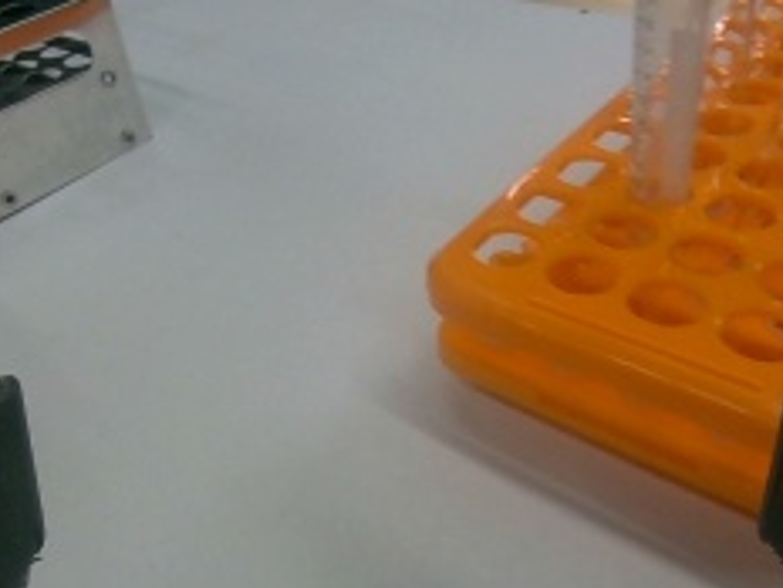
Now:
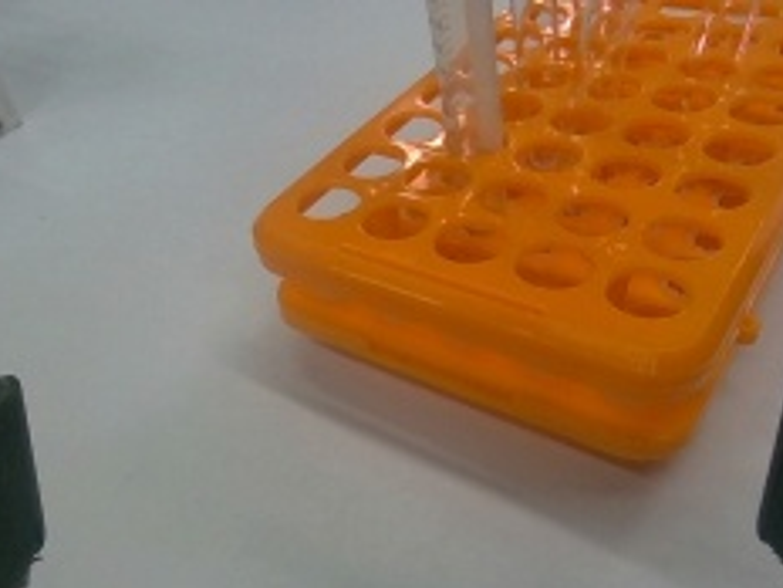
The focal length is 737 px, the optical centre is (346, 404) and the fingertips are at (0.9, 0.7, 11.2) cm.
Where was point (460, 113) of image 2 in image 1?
[640, 158]
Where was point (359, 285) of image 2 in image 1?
[532, 335]
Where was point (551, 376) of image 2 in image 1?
[749, 450]
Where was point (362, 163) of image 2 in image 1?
[536, 206]
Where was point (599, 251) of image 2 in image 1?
out of view
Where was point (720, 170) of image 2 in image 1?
out of view
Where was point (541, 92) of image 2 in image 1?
[724, 141]
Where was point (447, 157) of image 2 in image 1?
[627, 206]
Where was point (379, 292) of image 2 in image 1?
[554, 343]
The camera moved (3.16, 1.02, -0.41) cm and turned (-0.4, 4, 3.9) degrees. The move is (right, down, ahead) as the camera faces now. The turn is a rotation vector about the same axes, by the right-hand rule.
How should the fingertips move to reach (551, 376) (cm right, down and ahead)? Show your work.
Match in image 1: (749, 450)
Lens distortion: small
Corrected for the turn = (749, 450) rotated by (0.4, -4, -3.9) degrees = (686, 418)
Parallax in x = 686 - 551 = 135 px
Pixels from centre = 686 - 346 = 340 px
Depth = (focal length * move right - pixels from centre * move ahead) / parallax = (737 * 3.16 - 340 * (-0.41)) / 135 = (2328.92 - (-139.4)) / 135 = 2468.32 / 135 = 18.3 cm
Right of the camera = (x - centre x) * depth / focal length = (551 - 346) * 18.3 / 737 = 5.1 cm
Down from the camera = (y - centre y) * depth / focal length = (376 - 404) * 18.3 / 737 = -0.7 cm
Offset = (right, down, depth) - fingertips = (5.1, -0.7, 18.3) - (0.9, 0.7, 11.2) = (4.2, -1.4, 7.1) cm
If I closed now, would that point be between the fingertips? no
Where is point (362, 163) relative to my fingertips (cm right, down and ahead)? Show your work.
Match in image 1: (536, 206)
Lens distortion: small
Corrected for the turn = (536, 206) rotated by (0.4, -4, -3.9) degrees = (469, 193)
Parallax in x = 469 - 362 = 107 px
Pixels from centre = 469 - 346 = 123 px
Depth = (focal length * move right - pixels from centre * move ahead) / parallax = (737 * 3.16 - 123 * (-0.41)) / 107 = (2328.92 - (-50.43)) / 107 = 2379.35 / 107 = 22.2 cm
Right of the camera = (x - centre x) * depth / focal length = (362 - 346) * 22.2 / 737 = 0.5 cm
Down from the camera = (y - centre y) * depth / focal length = (163 - 404) * 22.2 / 737 = -7.3 cm
Offset = (right, down, depth) - fingertips = (0.5, -7.3, 22.2) - (0.9, 0.7, 11.2) = (-0.4, -8.0, 11.0) cm
If I closed now, would that point be between the fingertips? no
